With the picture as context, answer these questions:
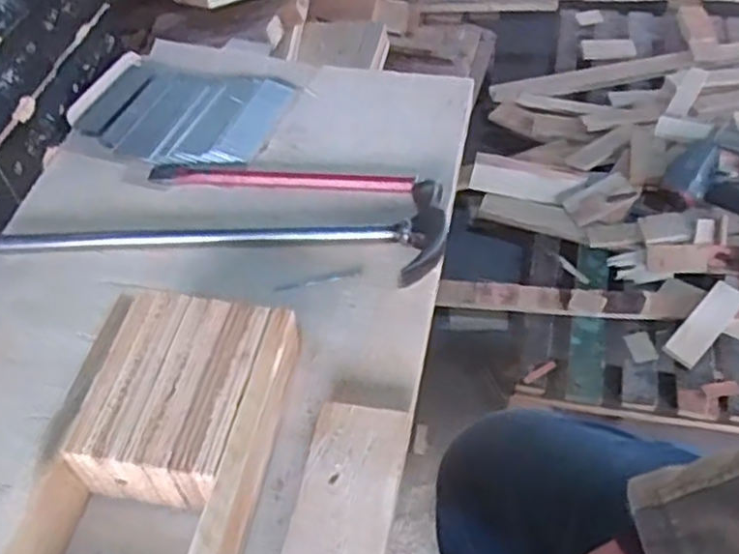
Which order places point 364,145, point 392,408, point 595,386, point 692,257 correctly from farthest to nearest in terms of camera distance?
point 692,257 > point 595,386 > point 364,145 > point 392,408

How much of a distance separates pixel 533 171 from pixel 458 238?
22.1 centimetres

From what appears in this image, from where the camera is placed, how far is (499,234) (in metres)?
1.424

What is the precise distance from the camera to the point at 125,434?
0.416 meters

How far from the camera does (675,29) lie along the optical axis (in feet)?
5.259

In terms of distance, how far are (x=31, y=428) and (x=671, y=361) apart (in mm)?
907

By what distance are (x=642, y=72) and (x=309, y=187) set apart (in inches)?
45.98

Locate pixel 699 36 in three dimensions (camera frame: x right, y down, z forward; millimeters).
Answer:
(738, -538, 1588)

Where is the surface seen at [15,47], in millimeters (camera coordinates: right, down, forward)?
(-302, -196, 623)

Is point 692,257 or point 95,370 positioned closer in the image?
point 95,370

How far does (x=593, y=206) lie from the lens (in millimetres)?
1244

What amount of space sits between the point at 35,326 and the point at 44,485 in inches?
6.97

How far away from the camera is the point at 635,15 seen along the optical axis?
1.665 m

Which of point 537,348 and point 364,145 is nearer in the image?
point 364,145

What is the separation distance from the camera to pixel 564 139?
1.357 m

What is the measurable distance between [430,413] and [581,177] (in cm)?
49.9

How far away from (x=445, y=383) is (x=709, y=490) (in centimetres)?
83.1

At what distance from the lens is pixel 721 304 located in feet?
3.580

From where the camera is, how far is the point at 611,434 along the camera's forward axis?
1.957 ft

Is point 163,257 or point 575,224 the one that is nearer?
point 163,257

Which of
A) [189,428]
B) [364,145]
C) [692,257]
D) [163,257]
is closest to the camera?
[189,428]

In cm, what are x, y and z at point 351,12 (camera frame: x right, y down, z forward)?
(-3.5, -51.5, 139.9)

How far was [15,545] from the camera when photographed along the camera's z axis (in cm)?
39.0
